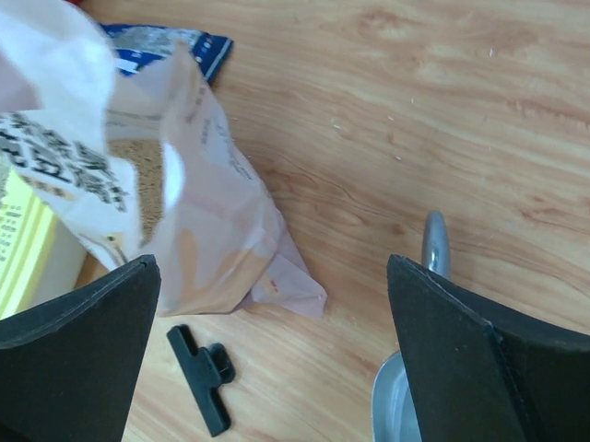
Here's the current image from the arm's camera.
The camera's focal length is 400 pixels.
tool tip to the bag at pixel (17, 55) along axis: 67 mm
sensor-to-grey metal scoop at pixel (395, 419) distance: 280 mm
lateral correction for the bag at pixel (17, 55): Left
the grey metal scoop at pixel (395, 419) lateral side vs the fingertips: Right
